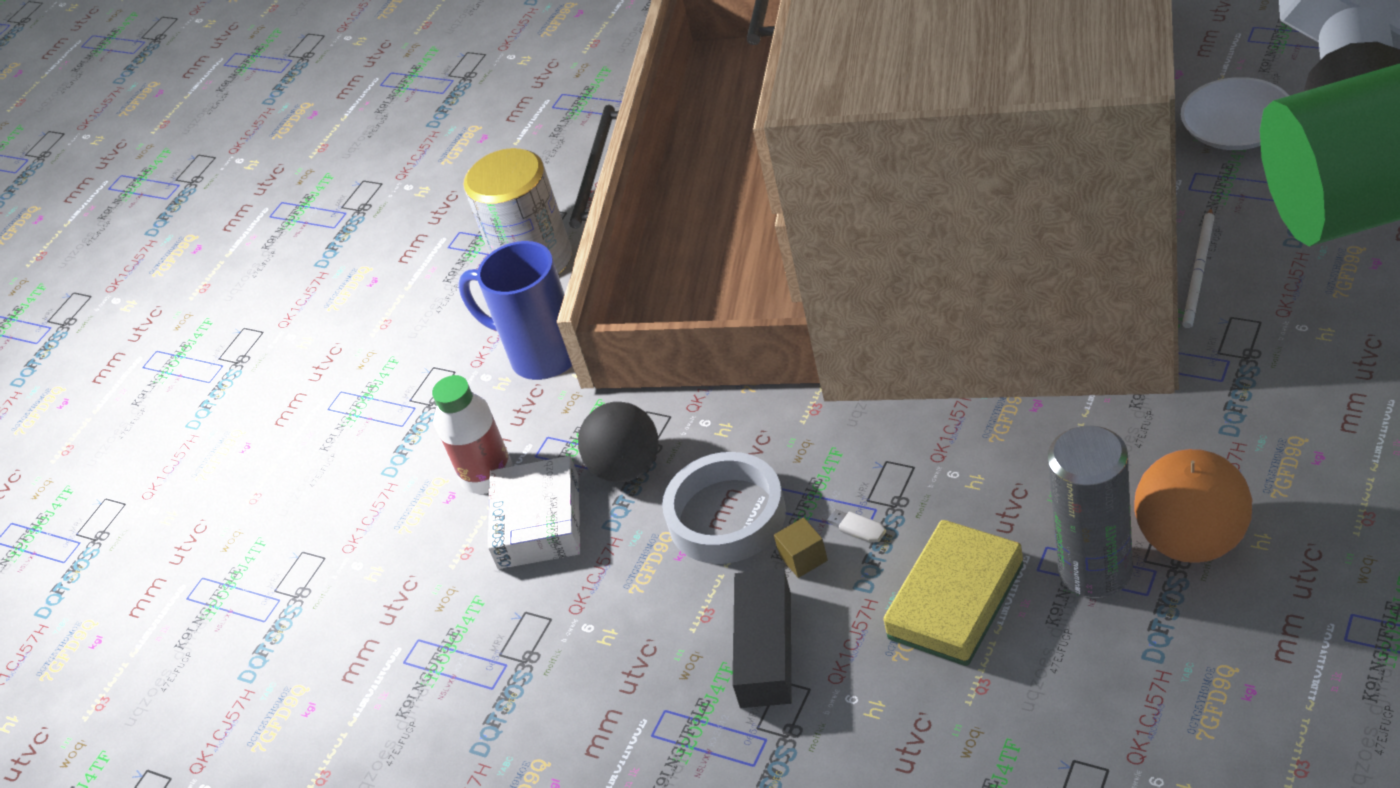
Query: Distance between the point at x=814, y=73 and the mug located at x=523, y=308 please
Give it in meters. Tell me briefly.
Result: Around 0.34 m.
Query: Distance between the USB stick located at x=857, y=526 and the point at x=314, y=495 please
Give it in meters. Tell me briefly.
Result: Around 0.47 m.
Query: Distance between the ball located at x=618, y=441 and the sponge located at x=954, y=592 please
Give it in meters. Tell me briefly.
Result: Around 0.30 m.
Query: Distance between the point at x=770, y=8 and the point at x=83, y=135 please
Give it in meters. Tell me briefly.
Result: Around 0.78 m.
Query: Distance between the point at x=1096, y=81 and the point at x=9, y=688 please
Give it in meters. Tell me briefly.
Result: Around 0.97 m.
